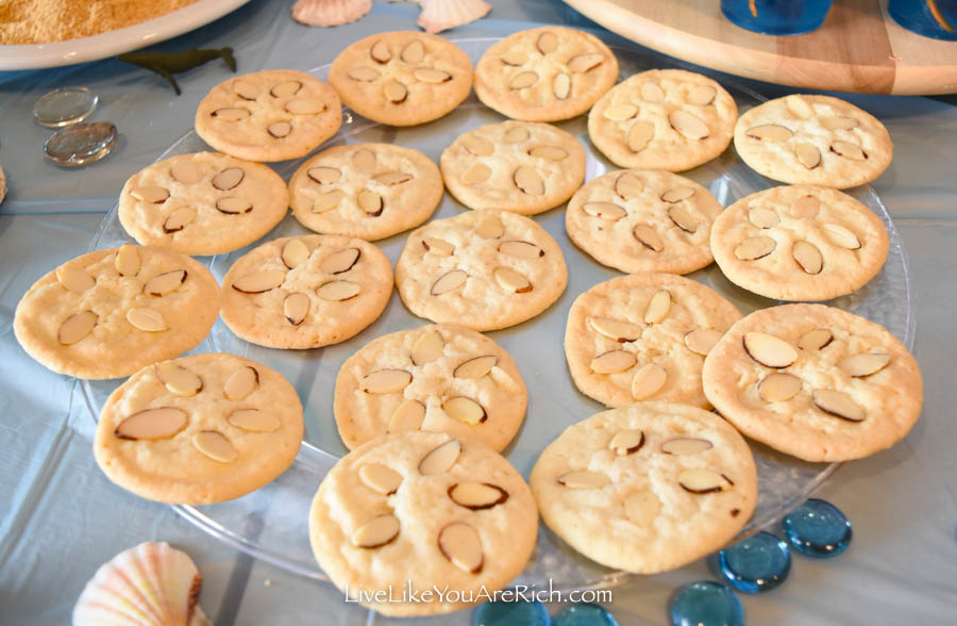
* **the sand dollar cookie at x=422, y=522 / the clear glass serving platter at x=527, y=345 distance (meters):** 0.096
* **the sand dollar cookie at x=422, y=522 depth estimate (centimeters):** 32.3
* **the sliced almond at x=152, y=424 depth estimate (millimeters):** 353
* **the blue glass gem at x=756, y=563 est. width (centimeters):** 2.1
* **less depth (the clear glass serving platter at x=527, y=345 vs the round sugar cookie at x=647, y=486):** round sugar cookie
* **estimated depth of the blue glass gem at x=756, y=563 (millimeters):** 333
